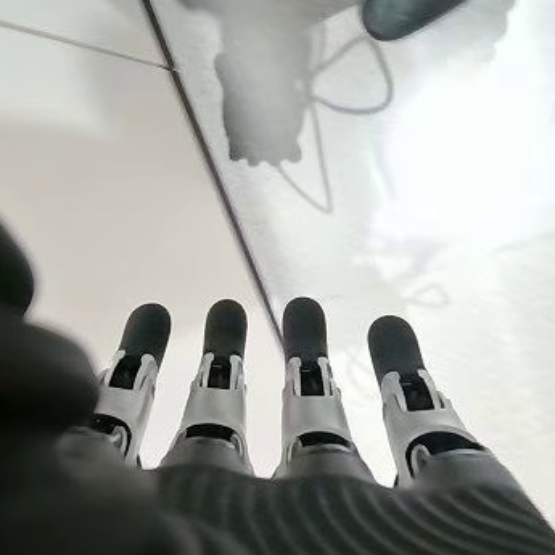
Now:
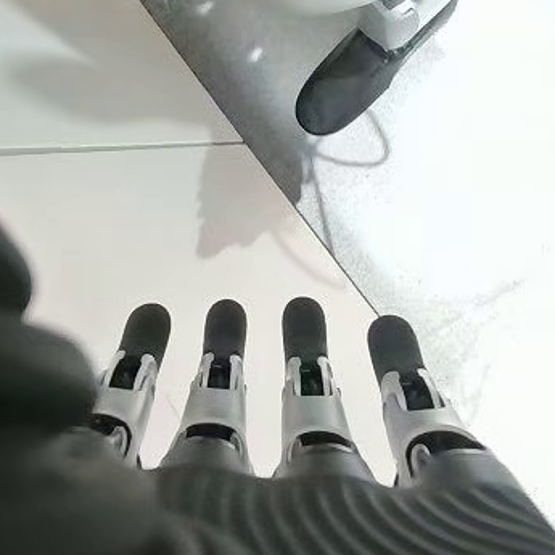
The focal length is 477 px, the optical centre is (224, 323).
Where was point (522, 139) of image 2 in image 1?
[421, 162]
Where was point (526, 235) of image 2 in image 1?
[403, 249]
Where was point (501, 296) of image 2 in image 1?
[369, 297]
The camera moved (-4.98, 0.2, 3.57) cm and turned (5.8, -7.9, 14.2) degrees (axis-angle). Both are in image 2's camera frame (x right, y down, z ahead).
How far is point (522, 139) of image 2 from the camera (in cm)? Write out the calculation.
In image 1: (421, 162)
Lens distortion: small
Without the rotation = (421, 162) rotated by (-5.8, 7.9, -14.2) degrees = (452, 153)
Parallax in x = 452 - 522 = -70 px
Pixels from centre = 452 - 224 = 228 px
Depth = (focal length × move right - pixels from centre × move ahead) / parallax = (477 × (-4.98) - 228 × 3.57) / (-70) = (-2375.46 - 813.96) / (-70) = -3189.42 / (-70) = 45.6 cm
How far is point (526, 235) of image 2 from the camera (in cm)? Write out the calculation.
In image 1: (403, 249)
Lens distortion: small
Without the rotation = (403, 249) rotated by (-5.8, 7.9, -14.2) degrees = (459, 243)
Parallax in x = 459 - 526 = -67 px
Pixels from centre = 459 - 224 = 235 px
Depth = (focal length × move right - pixels from centre × move ahead) / parallax = (477 × (-4.98) - 235 × 3.57) / (-67) = (-2375.46 - 838.95) / (-67) = -3214.41 / (-67) = 48.0 cm
